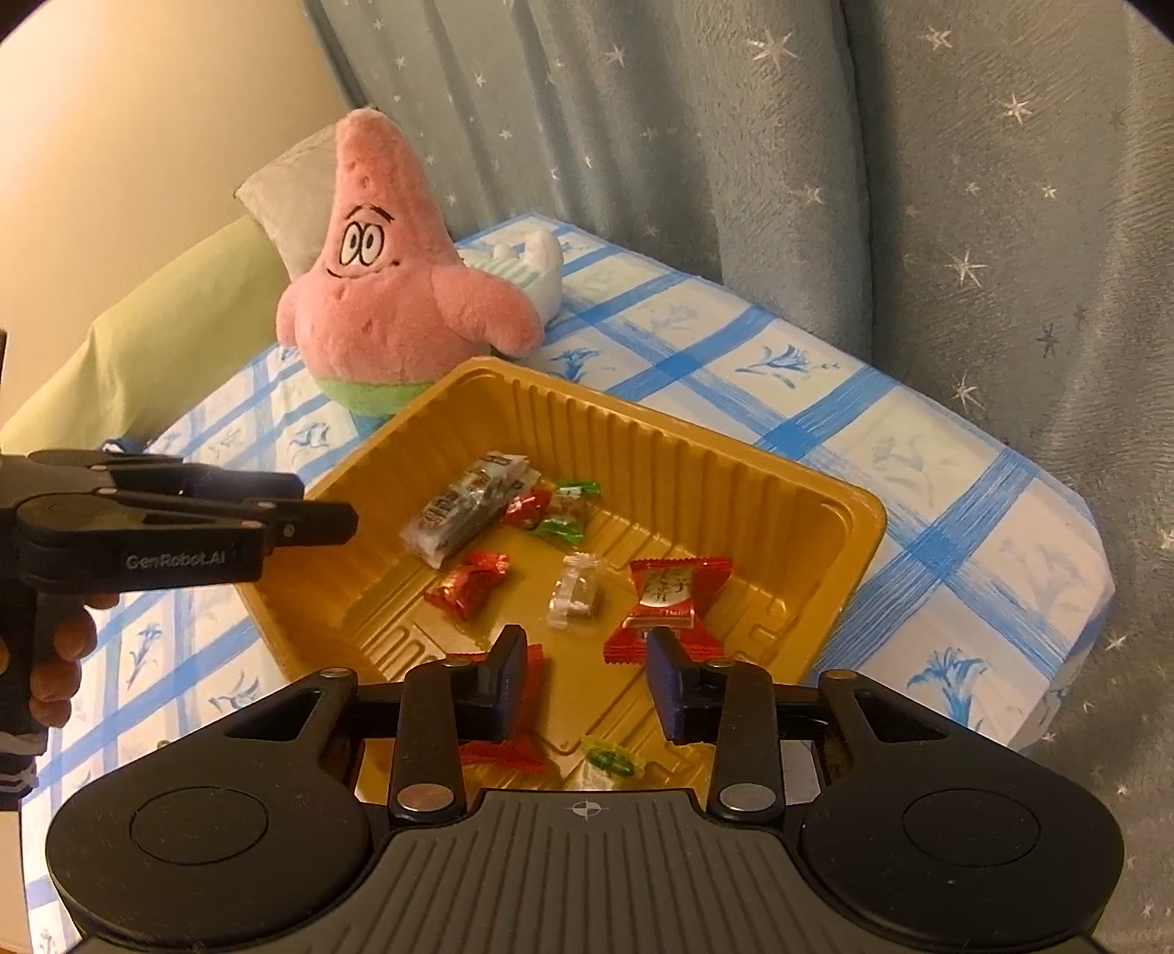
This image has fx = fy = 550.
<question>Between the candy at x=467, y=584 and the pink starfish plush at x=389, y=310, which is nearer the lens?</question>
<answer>candy</answer>
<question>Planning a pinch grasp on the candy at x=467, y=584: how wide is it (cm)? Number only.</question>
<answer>2.4</answer>
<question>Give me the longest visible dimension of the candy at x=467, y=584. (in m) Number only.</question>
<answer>0.044</answer>
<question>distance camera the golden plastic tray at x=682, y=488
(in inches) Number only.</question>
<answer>10.6</answer>
